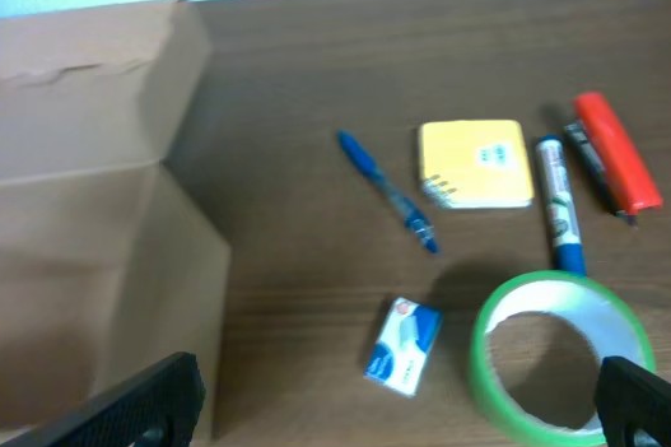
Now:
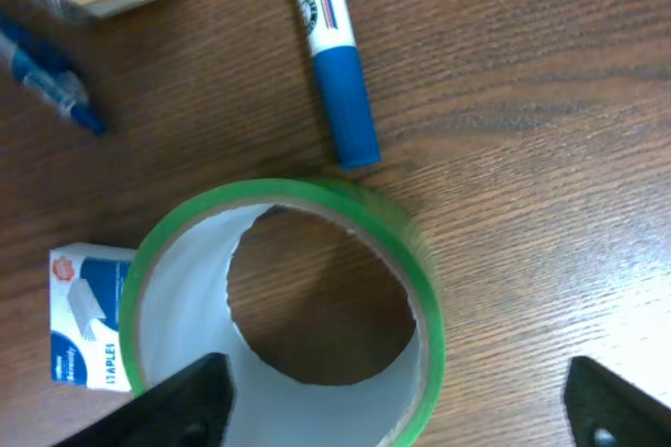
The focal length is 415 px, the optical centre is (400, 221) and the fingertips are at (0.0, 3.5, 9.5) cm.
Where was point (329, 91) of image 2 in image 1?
[565, 262]
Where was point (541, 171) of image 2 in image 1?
out of view
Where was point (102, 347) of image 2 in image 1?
[408, 358]
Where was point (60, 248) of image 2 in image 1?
[400, 299]
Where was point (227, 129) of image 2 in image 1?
[500, 269]
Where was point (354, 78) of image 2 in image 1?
[579, 260]
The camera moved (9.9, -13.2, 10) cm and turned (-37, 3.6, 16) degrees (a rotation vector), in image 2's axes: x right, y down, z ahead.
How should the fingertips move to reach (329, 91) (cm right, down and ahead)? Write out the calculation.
In image 1: (565, 262)
Lens distortion: small
With the camera's turn undone = (565, 262) rotated by (37, -3.6, -16) degrees = (528, -83)
Disparity in x = 528 - 329 = 199 px
Pixels from centre = 528 - 400 = 128 px
Depth = (focal length · move right - pixels from centre · move ahead) / disparity = (415 · 9.9 - 128 · 10) / 199 = (4108.5 - 1280) / 199 = 2828.5 / 199 = 14.2 cm
Right of the camera = (x - centre x) · depth / focal length = (329 - 400) · 14.2 / 415 = -2.4 cm
Down from the camera = (y - centre y) · depth / focal length = (91 - 221) · 14.2 / 415 = -4.4 cm
Offset = (right, down, depth) - fingertips = (-2.4, -4.4, 14.2) - (0.0, 3.5, 9.5) = (-2.4, -7.9, 4.7) cm
Between the fingers? no
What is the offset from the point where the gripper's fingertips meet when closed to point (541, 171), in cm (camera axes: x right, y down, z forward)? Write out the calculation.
In image 1: out of view, so can't triangulate
Depth by eye ≈ 14.8 cm
Right of the camera = (x - centre x) · depth / focal length = (541 - 400) · 14.8 / 415 = 5.0 cm
Down from the camera = (y - centre y) · depth / focal length = (171 - 221) · 14.8 / 415 = -1.8 cm
Offset = (right, down, depth) - fingertips = (5.0, -1.8, 14.8) - (0.0, 3.5, 9.5) = (5.0, -5.3, 5.3) cm
Between the fingers? no
